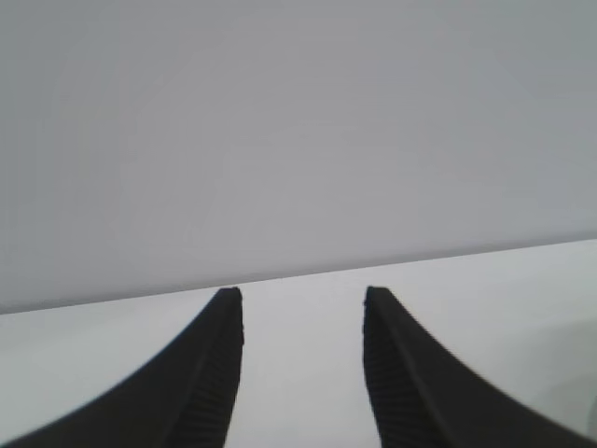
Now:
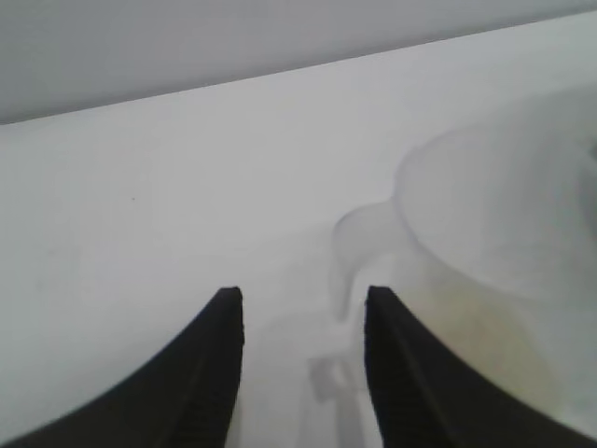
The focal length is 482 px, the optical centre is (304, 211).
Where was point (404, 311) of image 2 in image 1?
on the gripper
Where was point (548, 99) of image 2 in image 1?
[570, 334]
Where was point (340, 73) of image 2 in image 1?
[394, 283]
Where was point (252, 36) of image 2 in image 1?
[327, 248]
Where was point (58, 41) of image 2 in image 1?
[184, 248]
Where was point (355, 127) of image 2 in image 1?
hidden
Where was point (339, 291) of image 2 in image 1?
out of view
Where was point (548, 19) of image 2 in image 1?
[576, 243]
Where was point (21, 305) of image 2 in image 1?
out of view
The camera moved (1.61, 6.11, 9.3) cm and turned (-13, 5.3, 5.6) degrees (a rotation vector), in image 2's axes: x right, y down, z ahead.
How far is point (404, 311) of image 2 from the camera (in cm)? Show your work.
Match in image 1: it moves with the camera, so can't triangulate
Estimated depth ~ 10.7 cm
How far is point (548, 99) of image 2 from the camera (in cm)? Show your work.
Match in image 1: (570, 334)
Lens distortion: small
With the camera's turn undone = (570, 334) rotated by (13, -5.3, -5.6) degrees = (514, 197)
Parallax in y = 197 - 99 = 98 px
Pixels from centre = 197 - 211 = -14 px
Depth = (focal length * move down - pixels from centre * move ahead) / parallax = (482 * 6.11 - (-14) * 9.3) / 98 = (2945.02 - (-130.2)) / 98 = 3075.22 / 98 = 31.4 cm
